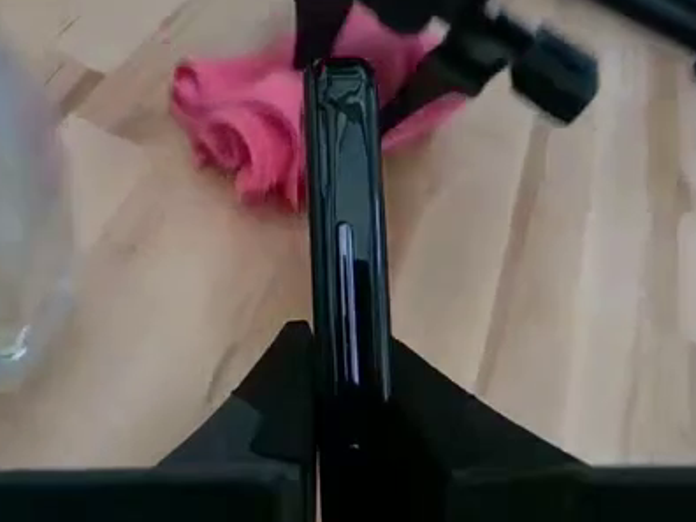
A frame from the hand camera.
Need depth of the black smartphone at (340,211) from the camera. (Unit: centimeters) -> 7.8 cm
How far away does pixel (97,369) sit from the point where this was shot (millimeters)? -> 216 mm
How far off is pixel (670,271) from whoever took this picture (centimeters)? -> 37.6 cm
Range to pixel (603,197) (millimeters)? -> 390 mm
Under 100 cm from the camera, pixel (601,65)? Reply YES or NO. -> YES
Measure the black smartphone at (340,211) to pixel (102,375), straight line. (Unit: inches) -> 6.9 in
